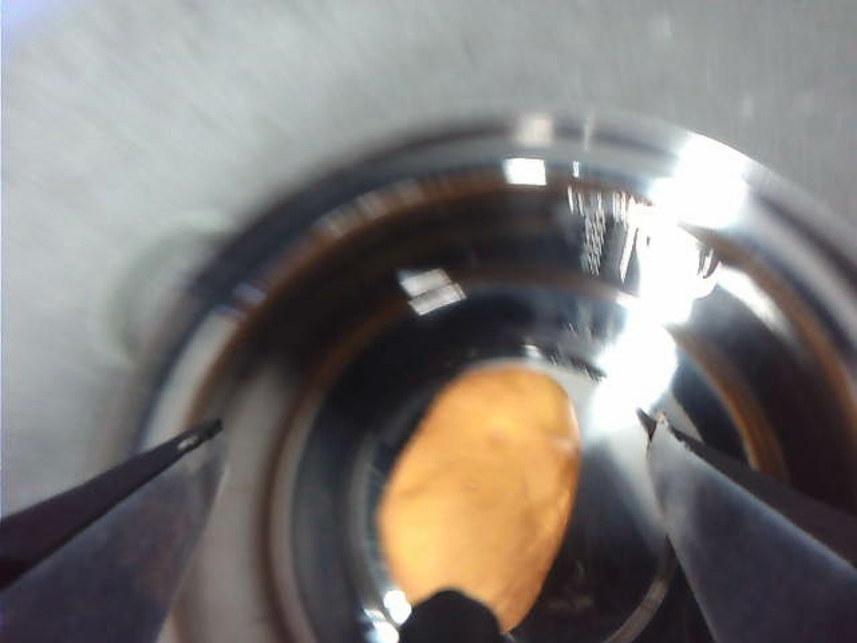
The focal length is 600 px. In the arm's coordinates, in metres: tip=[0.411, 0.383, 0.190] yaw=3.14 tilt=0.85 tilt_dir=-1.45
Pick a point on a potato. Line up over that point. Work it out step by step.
Potato: pixel (477, 501)
Going straight down, the gripper lands at: (461, 486)
Gap right in the picture ≈ 0.005 m
Gap up in the picture ≈ -0.005 m
Picture right, in the arm's axes = (cos(yaw), sin(yaw)) = (cos(3.14), sin(3.14)) = (-1.000, 0.002)
Picture up, in the arm's axes = (-sin(yaw), cos(yaw)) = (-0.002, -1.000)
Move = gap right * picture right + gap up * picture up = 0.005 * (-1.000, 0.002) + (-0.005) * (-0.002, -1.000) = (-0.005, 0.005) m
Target = tip + move = (0.411, 0.383) + (-0.005, 0.005) = (0.406, 0.388) m
Length of the move = sqrt((-0.005)^2 + 0.005^2) = 0.007 m
Lined up already (within 0.02 m)? 0.007 < 0.02, so yes
